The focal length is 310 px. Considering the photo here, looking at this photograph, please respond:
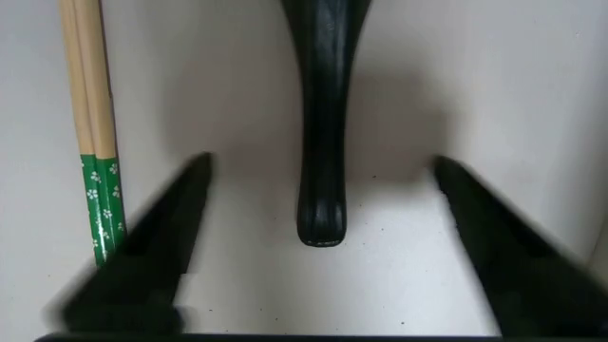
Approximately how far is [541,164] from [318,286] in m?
0.12

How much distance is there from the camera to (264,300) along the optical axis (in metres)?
0.16

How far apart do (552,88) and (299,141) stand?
10.9cm

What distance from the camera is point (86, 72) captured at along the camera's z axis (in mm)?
122

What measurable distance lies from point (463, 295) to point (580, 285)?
102 mm

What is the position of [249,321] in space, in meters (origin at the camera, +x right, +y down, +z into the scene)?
(-0.028, 0.080, 0.162)

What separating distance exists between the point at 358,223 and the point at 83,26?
14.1 centimetres

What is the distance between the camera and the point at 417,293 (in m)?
0.16

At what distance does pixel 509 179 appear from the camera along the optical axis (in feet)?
0.47

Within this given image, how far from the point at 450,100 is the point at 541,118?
41 mm

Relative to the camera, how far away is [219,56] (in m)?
0.13

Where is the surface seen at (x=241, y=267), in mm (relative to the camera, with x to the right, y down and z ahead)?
(-30, 48, 154)

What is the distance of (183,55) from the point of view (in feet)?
0.42

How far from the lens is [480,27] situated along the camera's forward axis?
0.407 ft

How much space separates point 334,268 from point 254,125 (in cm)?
8.1

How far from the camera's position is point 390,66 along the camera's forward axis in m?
0.13

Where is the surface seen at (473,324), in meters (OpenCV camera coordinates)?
(0.092, 0.083, 0.164)

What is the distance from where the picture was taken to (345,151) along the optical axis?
0.14 m
